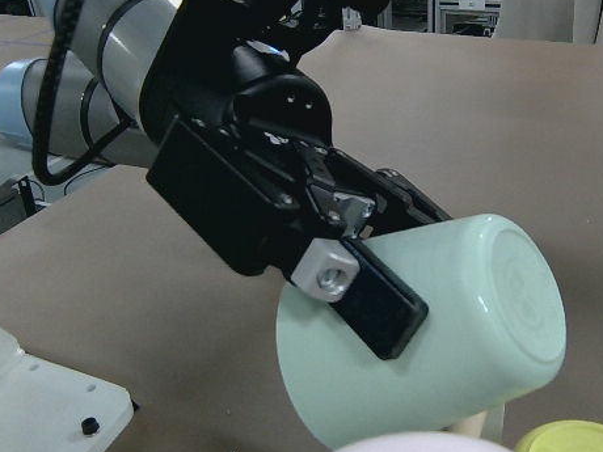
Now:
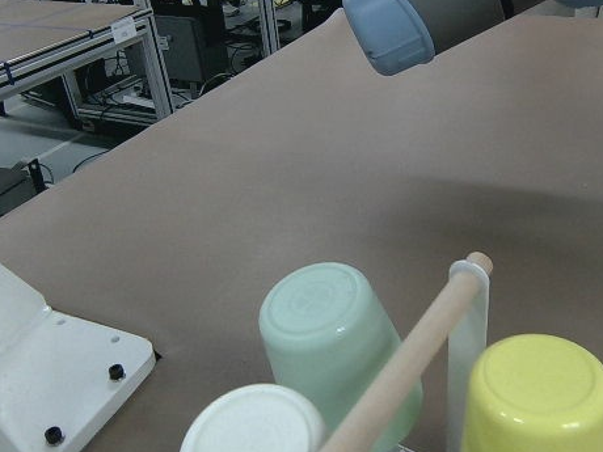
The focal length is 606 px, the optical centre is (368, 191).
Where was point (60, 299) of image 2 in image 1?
[35, 341]
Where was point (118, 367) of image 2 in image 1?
[92, 421]
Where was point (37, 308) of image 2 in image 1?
[8, 352]
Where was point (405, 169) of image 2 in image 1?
hidden
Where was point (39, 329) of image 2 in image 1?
[10, 376]
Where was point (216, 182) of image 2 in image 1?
hidden
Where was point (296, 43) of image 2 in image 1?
hidden
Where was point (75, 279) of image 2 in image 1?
[52, 318]
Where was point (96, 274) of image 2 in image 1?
[74, 313]
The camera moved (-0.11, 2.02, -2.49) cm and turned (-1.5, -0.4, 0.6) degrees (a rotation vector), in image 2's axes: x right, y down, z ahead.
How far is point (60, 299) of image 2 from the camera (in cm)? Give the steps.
In image 1: (35, 341)
Lens distortion: small
Without the rotation = (35, 341) rotated by (1.5, 0.4, -0.6) degrees = (44, 327)
Disparity in y = 327 - 299 = 28 px
Pixels from centre = 327 - 191 = 136 px
Depth = (focal length * move down - pixels from centre * move ahead) / disparity = (606 * 2.02 - 136 * (-2.49)) / 28 = (1224.12 - (-338.64)) / 28 = 1562.76 / 28 = 55.8 cm
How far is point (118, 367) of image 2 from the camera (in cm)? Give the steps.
In image 1: (92, 421)
Lens distortion: small
Without the rotation = (92, 421) rotated by (1.5, 0.4, -0.6) degrees = (102, 405)
Disparity in y = 405 - 367 = 38 px
Pixels from centre = 405 - 191 = 214 px
Depth = (focal length * move down - pixels from centre * move ahead) / disparity = (606 * 2.02 - 214 * (-2.49)) / 38 = (1224.12 - (-532.86)) / 38 = 1756.98 / 38 = 46.2 cm
